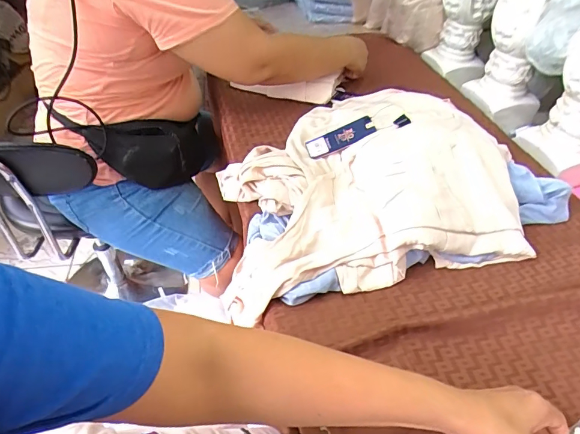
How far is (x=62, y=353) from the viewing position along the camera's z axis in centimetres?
23.5

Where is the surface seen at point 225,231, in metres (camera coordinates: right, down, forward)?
(-0.136, 0.031, 0.862)

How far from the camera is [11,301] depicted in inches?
8.69

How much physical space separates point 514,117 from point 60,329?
101.9 centimetres

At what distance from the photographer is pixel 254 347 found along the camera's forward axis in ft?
1.094

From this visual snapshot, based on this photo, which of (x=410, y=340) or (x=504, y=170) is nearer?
(x=410, y=340)

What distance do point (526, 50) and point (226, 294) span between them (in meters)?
0.771

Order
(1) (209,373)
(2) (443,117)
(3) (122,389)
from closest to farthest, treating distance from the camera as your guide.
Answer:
(3) (122,389), (1) (209,373), (2) (443,117)

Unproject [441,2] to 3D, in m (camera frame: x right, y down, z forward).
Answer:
(0.386, -0.550, 1.046)

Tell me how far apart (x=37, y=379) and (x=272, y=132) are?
23.37 inches

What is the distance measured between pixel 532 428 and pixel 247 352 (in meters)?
0.264

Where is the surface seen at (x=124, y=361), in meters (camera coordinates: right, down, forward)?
(-0.105, 0.092, 0.261)

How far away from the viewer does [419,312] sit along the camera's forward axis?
523 millimetres

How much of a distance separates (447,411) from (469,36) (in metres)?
0.977

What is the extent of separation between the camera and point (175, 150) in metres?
0.800

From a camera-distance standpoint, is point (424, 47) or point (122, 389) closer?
point (122, 389)

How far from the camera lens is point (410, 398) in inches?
13.59

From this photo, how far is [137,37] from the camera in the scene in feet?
2.182

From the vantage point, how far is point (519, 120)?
96.6 centimetres

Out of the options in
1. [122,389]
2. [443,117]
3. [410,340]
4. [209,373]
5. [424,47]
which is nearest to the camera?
[122,389]

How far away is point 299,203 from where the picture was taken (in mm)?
595

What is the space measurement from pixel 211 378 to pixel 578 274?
534mm

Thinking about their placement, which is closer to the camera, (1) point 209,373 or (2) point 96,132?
(1) point 209,373
